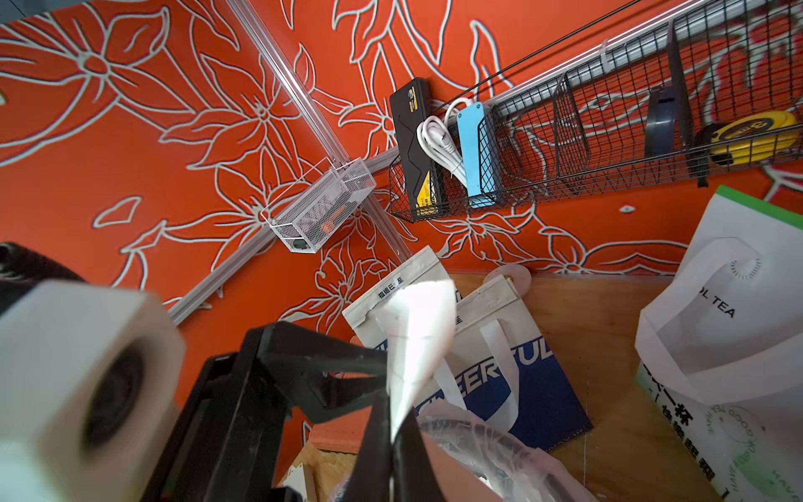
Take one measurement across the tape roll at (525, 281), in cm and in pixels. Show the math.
Actual size ≈ 10.4 cm
Opposite edges: (492, 270), (530, 284)
Apparent size = sqrt((530 - 492)^2 + (284 - 270)^2) = 40 px
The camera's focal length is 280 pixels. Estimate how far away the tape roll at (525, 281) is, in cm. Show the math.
Depth = focal length * actual size / apparent size = 280 * 10.4 / 40 = 72.8 cm
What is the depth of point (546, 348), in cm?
36.0
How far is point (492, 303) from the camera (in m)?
0.36
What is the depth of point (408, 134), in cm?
56.9
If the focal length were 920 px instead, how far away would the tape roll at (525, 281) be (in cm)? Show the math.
Depth = focal length * actual size / apparent size = 920 * 10.4 / 40 = 239.2 cm
